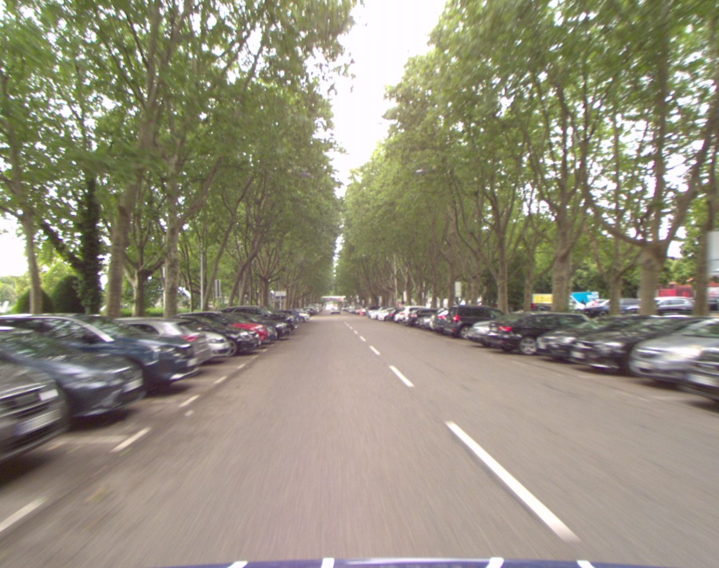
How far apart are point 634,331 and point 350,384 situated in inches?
290

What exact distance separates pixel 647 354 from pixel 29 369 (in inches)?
419

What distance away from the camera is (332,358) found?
15.6 meters

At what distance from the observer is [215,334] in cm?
1606

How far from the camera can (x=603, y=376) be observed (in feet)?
40.7

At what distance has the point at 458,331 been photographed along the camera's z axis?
2402 cm

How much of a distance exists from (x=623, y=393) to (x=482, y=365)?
181 inches

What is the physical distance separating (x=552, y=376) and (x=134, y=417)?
361 inches

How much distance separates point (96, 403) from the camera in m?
6.25

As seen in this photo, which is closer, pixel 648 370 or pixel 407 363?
pixel 648 370

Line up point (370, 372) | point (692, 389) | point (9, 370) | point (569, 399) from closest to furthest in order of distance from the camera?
point (9, 370), point (692, 389), point (569, 399), point (370, 372)

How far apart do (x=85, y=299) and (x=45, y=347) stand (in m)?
27.0

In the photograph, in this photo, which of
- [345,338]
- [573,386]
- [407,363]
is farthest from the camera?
[345,338]

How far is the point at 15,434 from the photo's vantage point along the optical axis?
4.36 meters

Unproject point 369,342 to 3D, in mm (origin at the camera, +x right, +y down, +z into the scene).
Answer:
(366, 2644, 21893)

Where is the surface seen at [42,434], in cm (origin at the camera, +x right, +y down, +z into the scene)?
(-313, 149, 464)

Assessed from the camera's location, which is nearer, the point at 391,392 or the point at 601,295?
the point at 391,392

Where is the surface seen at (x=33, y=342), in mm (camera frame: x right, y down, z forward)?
(-5167, 934, 7509)

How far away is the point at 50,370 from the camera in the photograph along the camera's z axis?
21.1 feet

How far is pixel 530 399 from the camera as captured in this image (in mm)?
9058

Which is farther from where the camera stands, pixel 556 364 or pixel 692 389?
pixel 556 364

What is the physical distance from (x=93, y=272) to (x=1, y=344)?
25179 mm

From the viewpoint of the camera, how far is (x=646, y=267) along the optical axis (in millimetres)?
17543
